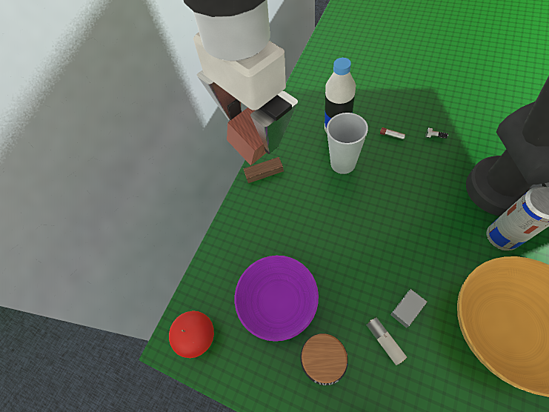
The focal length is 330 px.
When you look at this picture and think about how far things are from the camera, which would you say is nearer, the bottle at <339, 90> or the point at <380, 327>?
The point at <380, 327>, I think.

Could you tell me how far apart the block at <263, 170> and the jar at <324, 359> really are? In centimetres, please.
Just about 39.1 centimeters.

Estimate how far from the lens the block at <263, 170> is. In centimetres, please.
68.7 centimeters.

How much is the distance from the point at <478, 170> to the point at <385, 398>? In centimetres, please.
Roughly 42.6 centimeters in a straight line.

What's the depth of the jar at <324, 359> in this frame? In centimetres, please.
Looks like 40.9 centimeters.

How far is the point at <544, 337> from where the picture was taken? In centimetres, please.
I'd estimate 50.4 centimeters.

